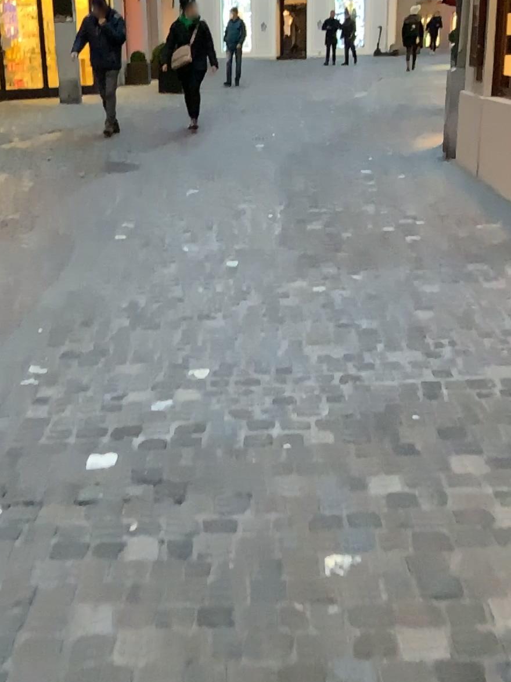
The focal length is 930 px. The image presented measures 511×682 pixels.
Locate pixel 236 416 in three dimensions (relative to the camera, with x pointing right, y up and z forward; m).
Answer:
(-0.07, -0.26, 3.25)

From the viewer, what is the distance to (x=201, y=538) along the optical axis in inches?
96.6

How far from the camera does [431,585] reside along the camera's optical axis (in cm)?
218

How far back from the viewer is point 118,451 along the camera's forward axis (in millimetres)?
3018

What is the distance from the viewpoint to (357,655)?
1.95 metres

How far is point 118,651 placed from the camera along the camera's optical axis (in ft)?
6.57

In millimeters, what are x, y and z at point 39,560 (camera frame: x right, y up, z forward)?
(-558, -566, 2374)

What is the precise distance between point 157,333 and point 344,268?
1.29m

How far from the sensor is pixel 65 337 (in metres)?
4.13

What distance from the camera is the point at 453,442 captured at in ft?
9.64

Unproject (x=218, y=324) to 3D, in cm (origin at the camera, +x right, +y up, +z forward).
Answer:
(-17, 7, 422)

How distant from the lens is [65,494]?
2.73 meters

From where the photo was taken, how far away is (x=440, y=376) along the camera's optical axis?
3.48 meters
